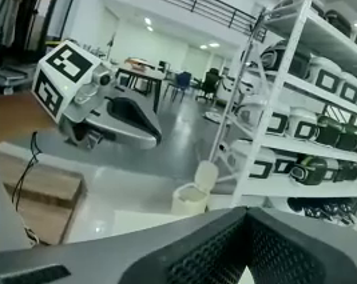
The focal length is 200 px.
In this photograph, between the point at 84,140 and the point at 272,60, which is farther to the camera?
the point at 272,60

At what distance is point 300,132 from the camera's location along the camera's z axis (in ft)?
4.261

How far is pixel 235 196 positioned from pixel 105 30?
7.595 meters

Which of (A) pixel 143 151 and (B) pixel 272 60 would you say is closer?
(B) pixel 272 60

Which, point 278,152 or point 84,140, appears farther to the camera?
point 278,152

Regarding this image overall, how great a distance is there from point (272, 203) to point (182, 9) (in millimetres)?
6053

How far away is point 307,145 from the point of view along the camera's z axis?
1232 mm

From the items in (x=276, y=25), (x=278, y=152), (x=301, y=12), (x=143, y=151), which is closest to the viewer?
(x=301, y=12)

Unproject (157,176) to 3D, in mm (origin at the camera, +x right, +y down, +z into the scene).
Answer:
(-194, 309, 1885)

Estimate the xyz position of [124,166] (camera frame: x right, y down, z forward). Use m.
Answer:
(-0.482, 0.217, 1.911)

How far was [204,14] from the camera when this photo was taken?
5.584 m

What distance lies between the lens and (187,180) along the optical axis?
1.935m

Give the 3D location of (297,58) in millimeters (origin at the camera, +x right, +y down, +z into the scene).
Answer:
(755, -551, 1076)

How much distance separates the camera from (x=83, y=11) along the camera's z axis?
5029 mm

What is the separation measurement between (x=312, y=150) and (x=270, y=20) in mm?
1035

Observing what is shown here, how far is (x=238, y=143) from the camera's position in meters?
1.468

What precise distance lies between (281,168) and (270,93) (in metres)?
0.797

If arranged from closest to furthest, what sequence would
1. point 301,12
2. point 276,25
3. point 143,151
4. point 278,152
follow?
point 301,12
point 276,25
point 278,152
point 143,151

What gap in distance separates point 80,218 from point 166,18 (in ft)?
19.525

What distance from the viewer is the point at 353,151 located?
1460 millimetres

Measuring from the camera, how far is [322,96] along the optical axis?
3.472ft

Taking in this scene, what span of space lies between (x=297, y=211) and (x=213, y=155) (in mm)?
939

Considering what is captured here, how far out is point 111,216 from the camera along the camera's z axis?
5.521 feet
